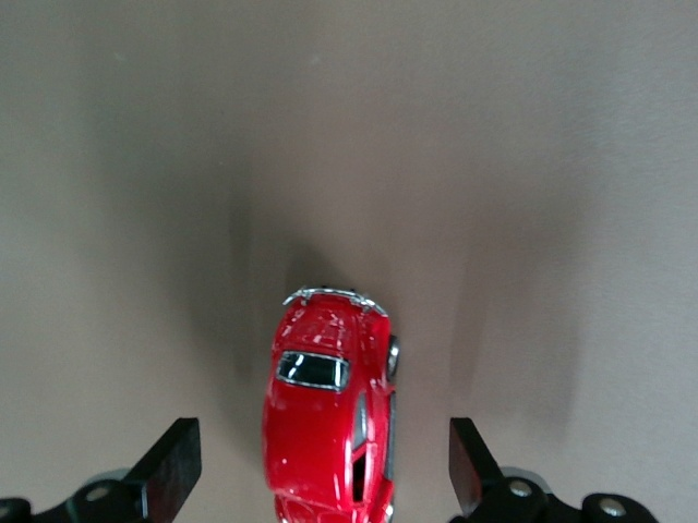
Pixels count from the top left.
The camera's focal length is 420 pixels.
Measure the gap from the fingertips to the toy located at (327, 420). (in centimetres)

approx. 3.5 centimetres

